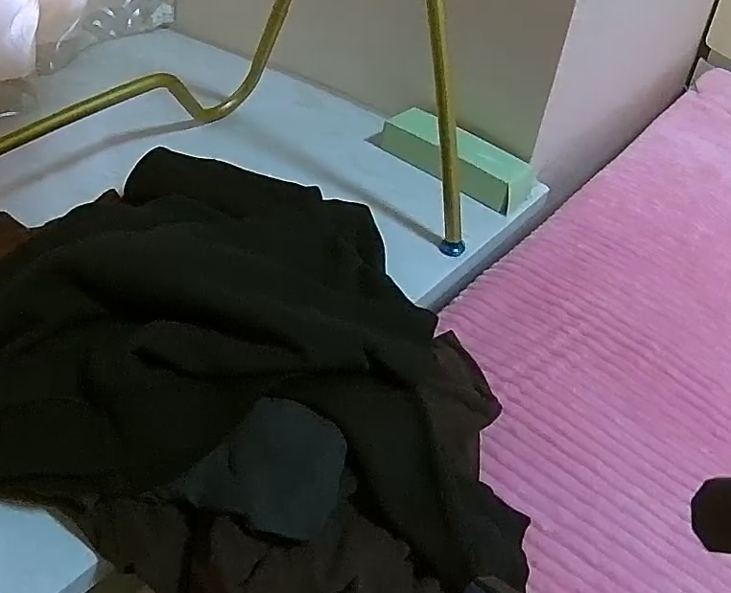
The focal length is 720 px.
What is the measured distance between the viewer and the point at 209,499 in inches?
18.30

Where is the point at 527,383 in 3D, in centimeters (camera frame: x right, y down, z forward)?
(15.7, 7.9, 68.2)

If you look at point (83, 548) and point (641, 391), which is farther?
point (641, 391)

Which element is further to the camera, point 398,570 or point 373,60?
point 373,60

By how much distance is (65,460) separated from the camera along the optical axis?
0.469m

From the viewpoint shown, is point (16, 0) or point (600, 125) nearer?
point (16, 0)

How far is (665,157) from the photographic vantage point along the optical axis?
109.1cm

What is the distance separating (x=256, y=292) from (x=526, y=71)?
1.665ft

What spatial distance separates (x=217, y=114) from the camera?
92.5 cm

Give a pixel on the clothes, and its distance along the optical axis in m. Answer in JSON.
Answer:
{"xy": [188, 414], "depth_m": 0.484}

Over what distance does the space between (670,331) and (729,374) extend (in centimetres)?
8.5

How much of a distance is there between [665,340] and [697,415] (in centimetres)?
10.4

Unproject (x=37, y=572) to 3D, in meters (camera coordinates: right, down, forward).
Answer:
(-0.230, 0.192, 0.446)

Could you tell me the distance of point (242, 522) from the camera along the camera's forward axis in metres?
0.462

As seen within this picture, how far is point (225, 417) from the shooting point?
1.615ft

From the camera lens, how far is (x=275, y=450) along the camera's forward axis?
1.616ft

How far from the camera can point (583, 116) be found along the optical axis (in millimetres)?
998

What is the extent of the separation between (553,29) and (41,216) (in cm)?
62.4
